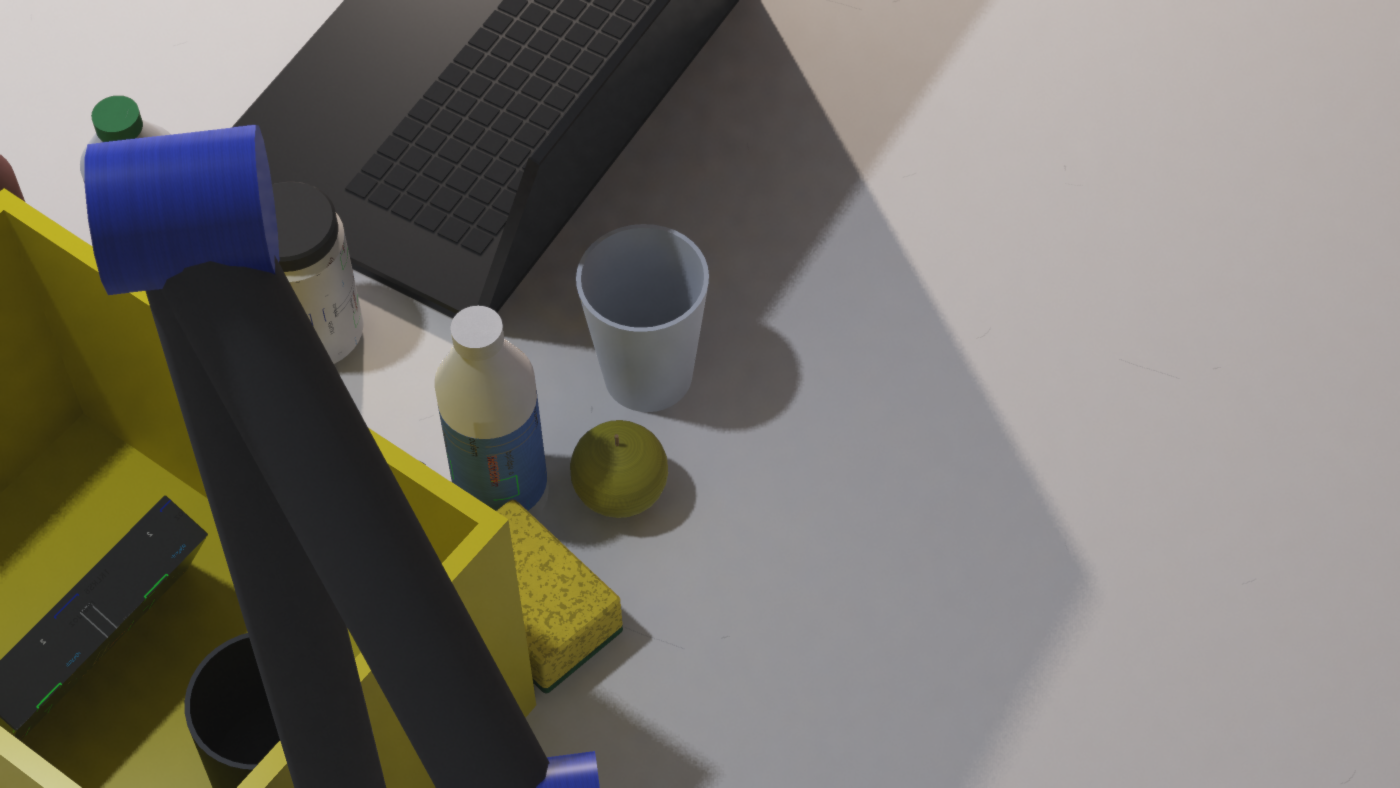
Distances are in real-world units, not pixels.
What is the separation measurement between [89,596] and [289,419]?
2.166 ft

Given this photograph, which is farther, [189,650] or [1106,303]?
[1106,303]

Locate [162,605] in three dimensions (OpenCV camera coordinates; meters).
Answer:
(-0.333, 0.131, 1.611)

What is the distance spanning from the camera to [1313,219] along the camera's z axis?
176.6 cm

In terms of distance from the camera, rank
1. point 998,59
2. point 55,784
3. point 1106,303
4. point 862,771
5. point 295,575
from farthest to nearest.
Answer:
1. point 998,59
2. point 1106,303
3. point 862,771
4. point 55,784
5. point 295,575

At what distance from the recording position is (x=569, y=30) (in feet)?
6.082

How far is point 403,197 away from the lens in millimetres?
1772

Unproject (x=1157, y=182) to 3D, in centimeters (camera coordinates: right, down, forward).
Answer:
(31.4, -14.5, 178.5)

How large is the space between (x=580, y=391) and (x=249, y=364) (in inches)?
31.80

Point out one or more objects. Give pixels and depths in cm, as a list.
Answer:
- bottle [491,414]: 153.1 cm
- laptop [467,126]: 180.5 cm

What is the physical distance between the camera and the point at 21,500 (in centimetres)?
165.5

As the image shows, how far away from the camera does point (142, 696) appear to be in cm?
157.7

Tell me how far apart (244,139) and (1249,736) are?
0.874 metres

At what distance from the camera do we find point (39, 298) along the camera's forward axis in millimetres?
1583

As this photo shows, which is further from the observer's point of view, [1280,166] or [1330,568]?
[1280,166]

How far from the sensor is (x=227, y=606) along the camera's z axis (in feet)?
5.282

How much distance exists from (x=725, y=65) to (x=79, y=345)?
0.514 metres

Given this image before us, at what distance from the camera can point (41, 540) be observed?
5.375 feet
